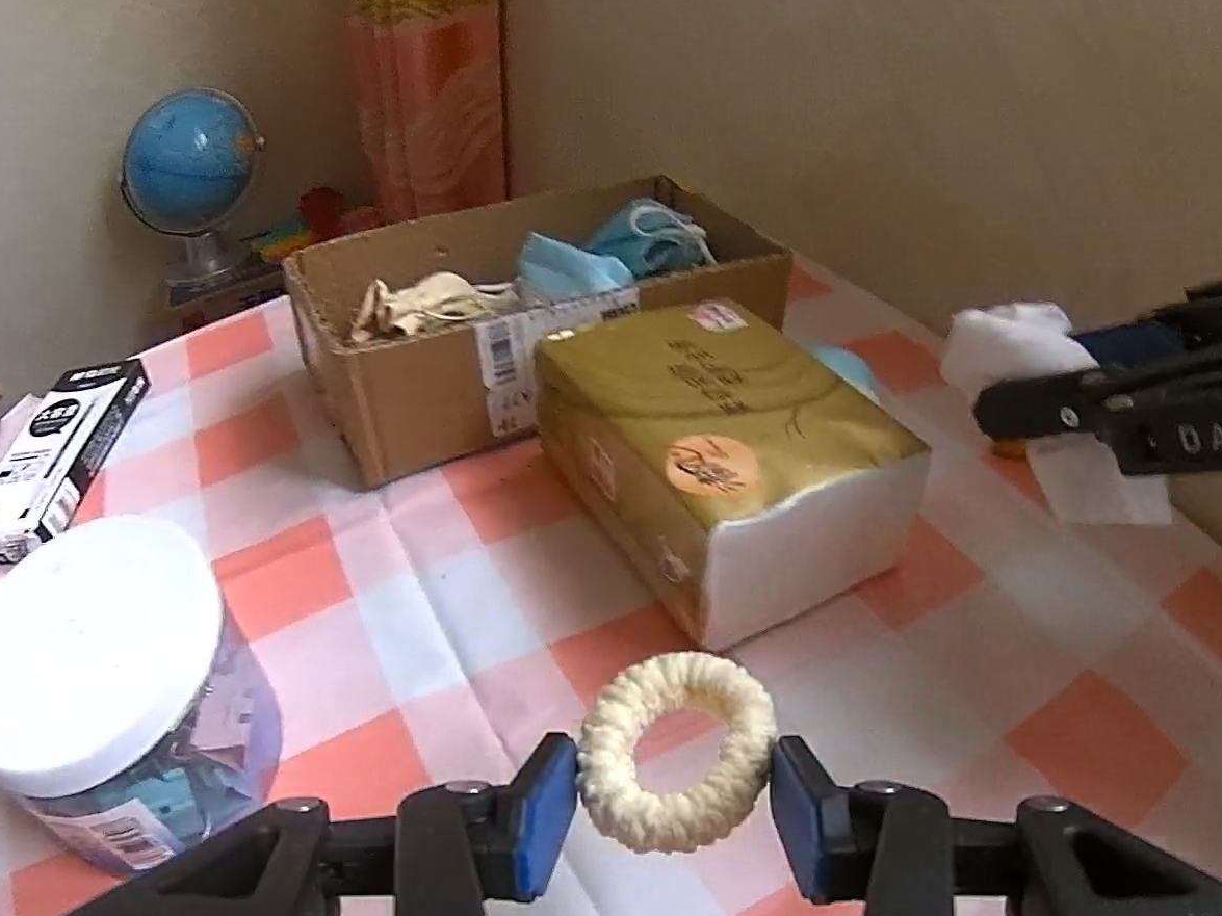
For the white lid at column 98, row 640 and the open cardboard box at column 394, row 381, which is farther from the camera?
open cardboard box

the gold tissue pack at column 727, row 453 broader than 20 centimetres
nope

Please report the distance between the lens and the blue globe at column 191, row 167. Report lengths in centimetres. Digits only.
77.7

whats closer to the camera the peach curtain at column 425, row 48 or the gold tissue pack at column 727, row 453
gold tissue pack

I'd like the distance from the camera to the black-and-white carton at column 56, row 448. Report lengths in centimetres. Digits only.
31.2

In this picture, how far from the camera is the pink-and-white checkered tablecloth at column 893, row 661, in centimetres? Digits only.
26.5

